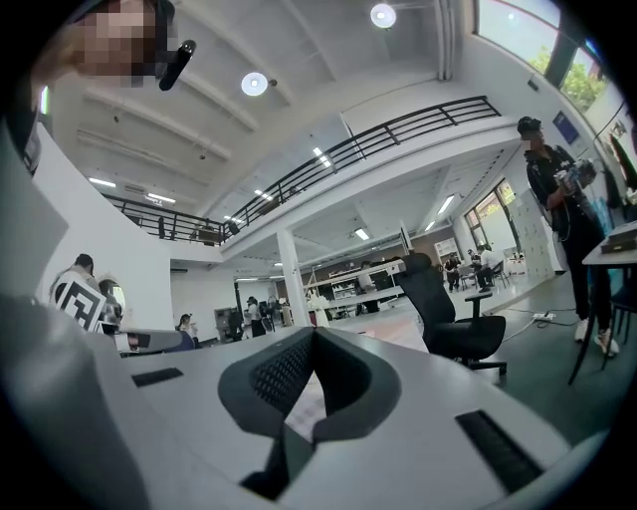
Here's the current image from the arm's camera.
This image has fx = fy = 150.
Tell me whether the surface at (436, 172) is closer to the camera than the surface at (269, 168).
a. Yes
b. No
a
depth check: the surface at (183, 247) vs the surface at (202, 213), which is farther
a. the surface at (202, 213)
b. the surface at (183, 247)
a
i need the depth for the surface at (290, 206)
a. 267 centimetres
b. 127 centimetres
a
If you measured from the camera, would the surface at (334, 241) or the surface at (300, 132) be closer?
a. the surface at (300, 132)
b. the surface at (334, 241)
a
